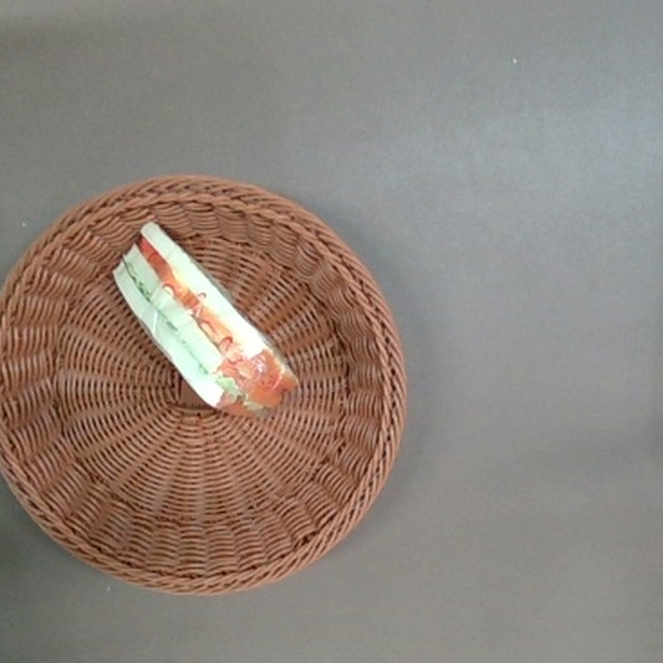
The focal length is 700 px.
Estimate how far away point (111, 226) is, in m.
0.47
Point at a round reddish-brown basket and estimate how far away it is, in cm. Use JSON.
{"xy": [179, 495], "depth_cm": 53.8}
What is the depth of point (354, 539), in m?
0.57
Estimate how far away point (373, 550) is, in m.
0.57
